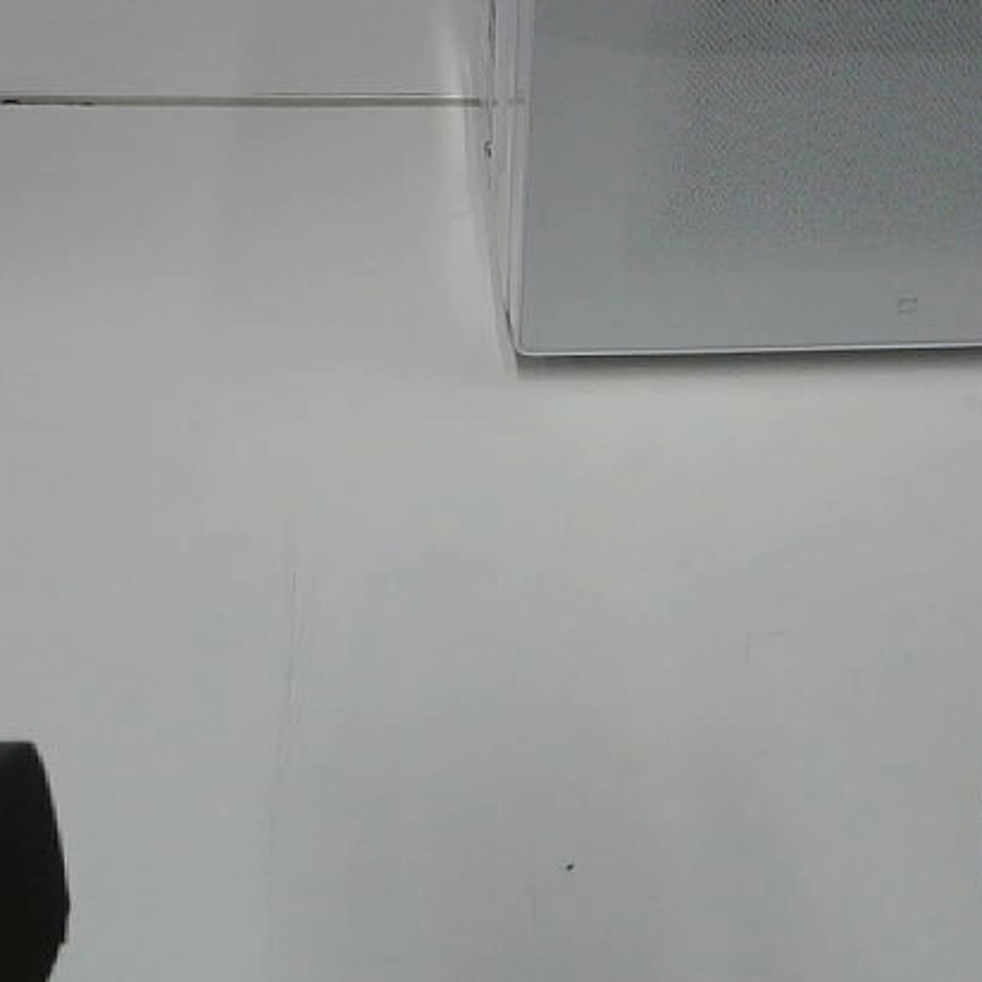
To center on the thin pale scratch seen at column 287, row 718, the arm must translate left.
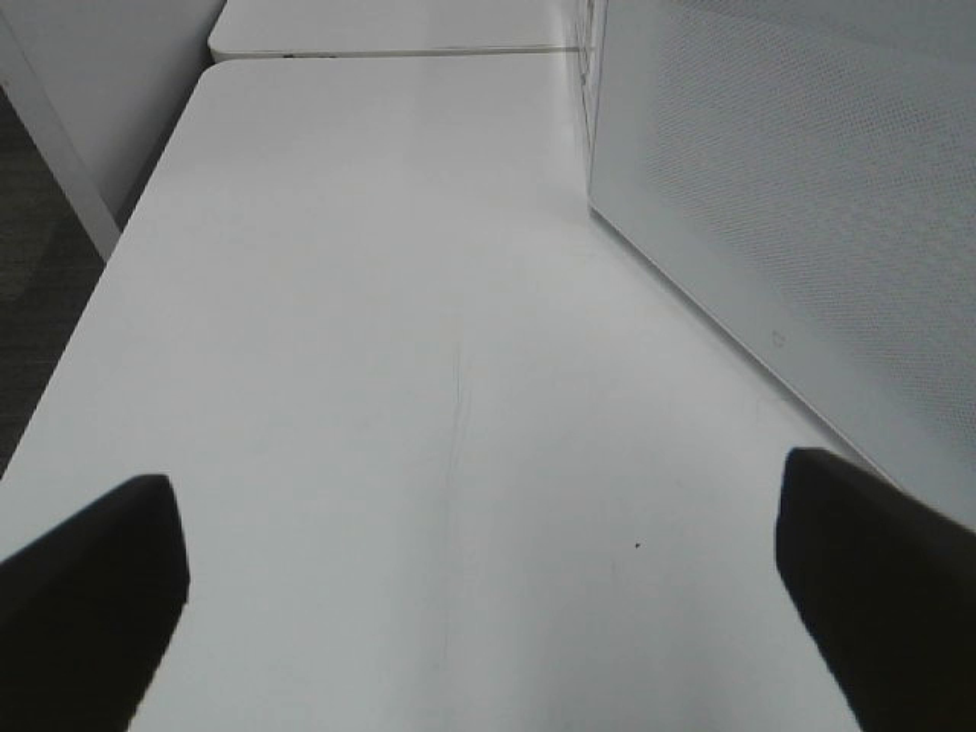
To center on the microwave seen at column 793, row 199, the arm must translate right.
